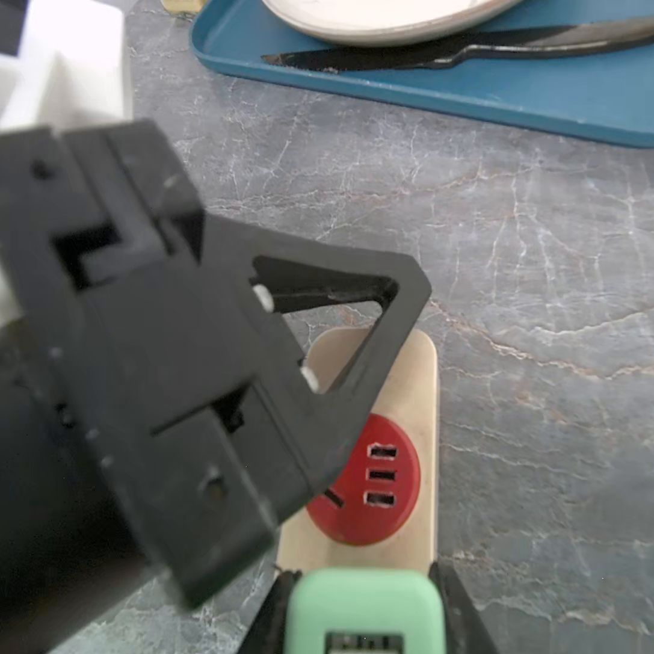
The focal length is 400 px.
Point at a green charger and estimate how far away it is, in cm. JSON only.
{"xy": [365, 645], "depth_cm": 6.7}
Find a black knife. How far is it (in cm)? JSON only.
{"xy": [558, 41], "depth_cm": 20.1}
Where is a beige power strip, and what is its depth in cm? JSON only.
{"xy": [409, 397], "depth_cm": 13.9}
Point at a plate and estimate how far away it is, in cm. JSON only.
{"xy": [373, 23], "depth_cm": 21.7}
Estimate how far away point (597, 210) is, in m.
0.172
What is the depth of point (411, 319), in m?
0.125
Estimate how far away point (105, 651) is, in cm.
14.8
